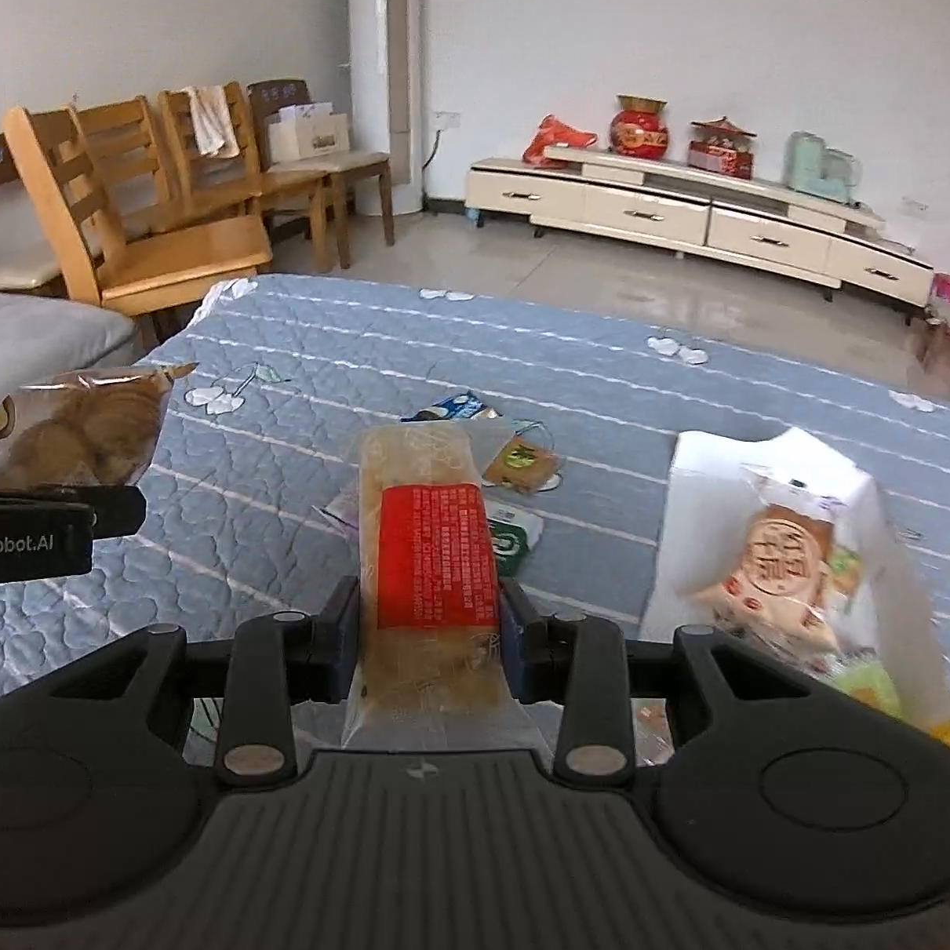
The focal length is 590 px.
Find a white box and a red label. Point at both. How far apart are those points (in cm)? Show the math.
White box: pixel (297, 138), depth: about 202.2 cm
Red label: pixel (437, 567), depth: about 12.9 cm
Difference in the image plane: about 142.6 cm
Depth difference = 202.2 - 12.9 = 189.3 cm
Total distance = sqrt(difference in the image plane^2 + depth difference^2) = sqrt(142.6^2 + 189.3^2) = 237.0 cm
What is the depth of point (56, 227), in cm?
92.3
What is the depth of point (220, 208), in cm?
162.3
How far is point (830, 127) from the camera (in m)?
1.863
